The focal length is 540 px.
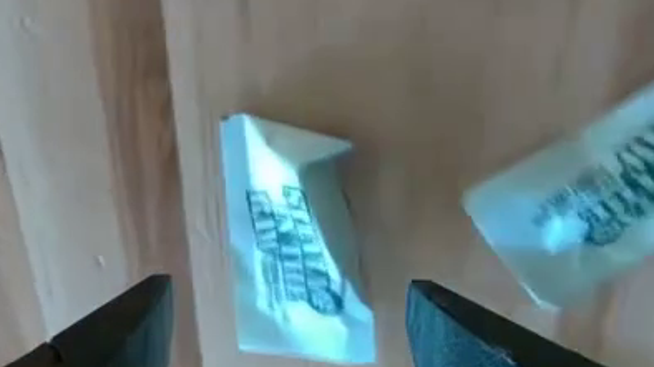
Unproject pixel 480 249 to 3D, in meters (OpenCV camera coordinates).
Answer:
(0.034, 0.015, 0.125)

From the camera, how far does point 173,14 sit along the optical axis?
109 mm

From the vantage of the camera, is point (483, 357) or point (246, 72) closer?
point (483, 357)

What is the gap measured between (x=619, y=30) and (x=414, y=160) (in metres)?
0.044

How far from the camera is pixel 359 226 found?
124 millimetres

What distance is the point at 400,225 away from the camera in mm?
124

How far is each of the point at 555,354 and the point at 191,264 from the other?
0.270 feet

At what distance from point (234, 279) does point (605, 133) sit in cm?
8.2

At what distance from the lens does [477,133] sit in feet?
0.381

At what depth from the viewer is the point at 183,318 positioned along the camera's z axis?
13.4 centimetres

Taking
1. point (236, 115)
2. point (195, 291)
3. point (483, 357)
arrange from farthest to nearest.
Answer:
point (195, 291) > point (236, 115) > point (483, 357)

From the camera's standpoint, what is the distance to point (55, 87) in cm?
11.4

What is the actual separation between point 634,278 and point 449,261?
0.040 meters

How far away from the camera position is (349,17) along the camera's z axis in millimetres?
109

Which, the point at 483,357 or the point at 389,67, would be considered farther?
the point at 389,67

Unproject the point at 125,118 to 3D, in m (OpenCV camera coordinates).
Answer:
(-0.045, -0.015, 0.116)

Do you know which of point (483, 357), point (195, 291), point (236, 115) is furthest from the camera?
point (195, 291)

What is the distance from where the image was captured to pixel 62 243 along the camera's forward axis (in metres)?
0.127

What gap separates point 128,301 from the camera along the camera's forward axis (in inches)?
3.43

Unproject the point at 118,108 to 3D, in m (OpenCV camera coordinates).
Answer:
(-0.046, -0.017, 0.115)

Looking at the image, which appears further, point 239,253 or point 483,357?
point 239,253

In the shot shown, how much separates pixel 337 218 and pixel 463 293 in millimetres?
36

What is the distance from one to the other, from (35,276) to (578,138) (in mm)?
131
